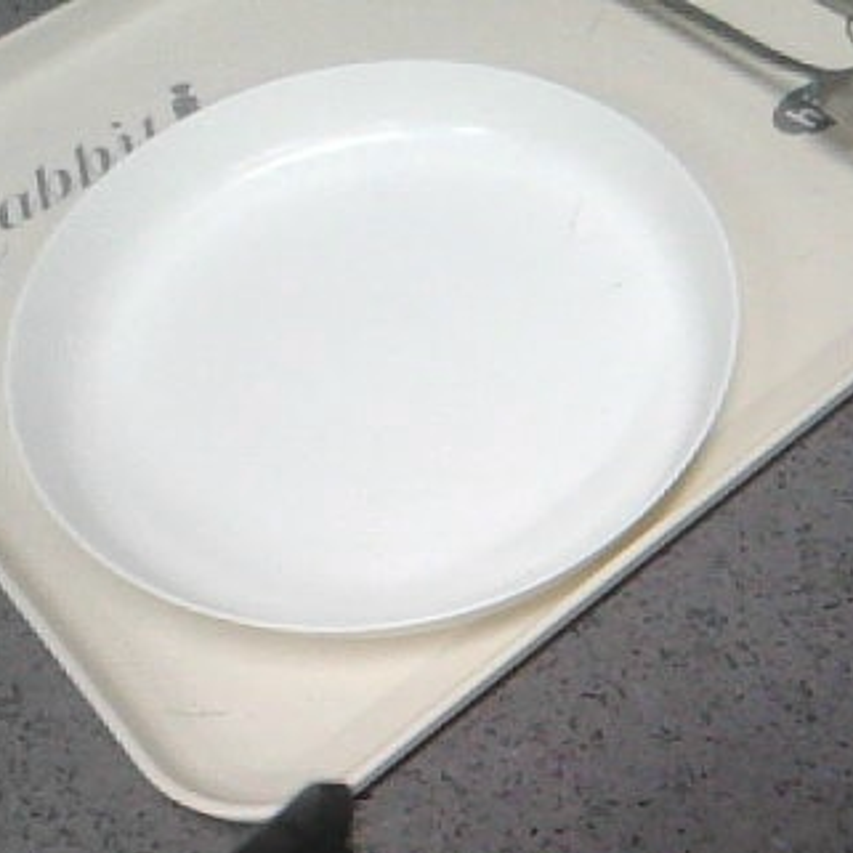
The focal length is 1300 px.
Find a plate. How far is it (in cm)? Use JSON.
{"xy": [365, 357], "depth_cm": 34.7}
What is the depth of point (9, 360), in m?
0.33
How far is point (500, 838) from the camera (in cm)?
28.4
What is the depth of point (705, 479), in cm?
32.4
